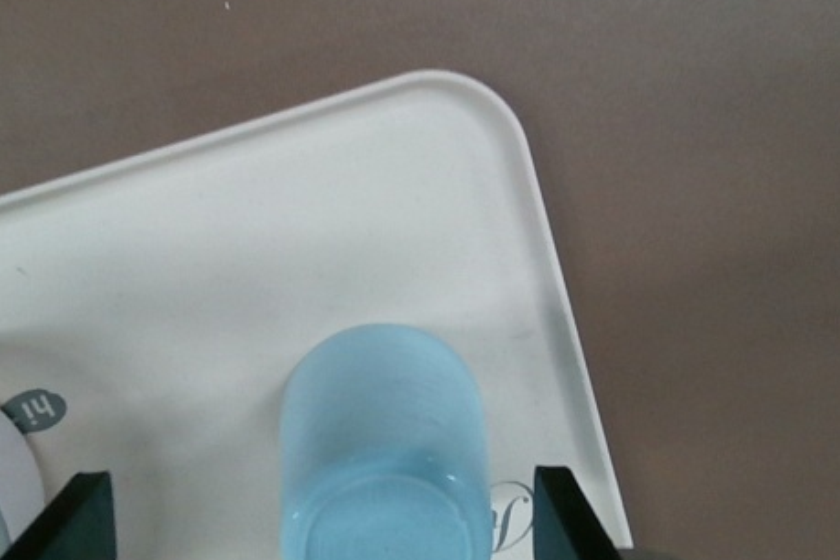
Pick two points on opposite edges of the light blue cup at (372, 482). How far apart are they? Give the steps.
True size ~ 5.3 cm
Edge pixels: (282, 482), (487, 482)
Size in pixels = 487 - 282 = 205 px
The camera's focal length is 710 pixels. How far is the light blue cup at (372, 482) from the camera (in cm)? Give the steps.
Depth = focal length * true size / size in pixels = 710 * 5.3 / 205 = 18.4 cm
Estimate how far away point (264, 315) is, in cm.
25.7
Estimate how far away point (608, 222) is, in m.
0.257
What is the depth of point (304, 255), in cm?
25.5
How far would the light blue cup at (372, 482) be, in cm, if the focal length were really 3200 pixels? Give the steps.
Depth = focal length * true size / size in pixels = 3200 * 5.3 / 205 = 82.7 cm
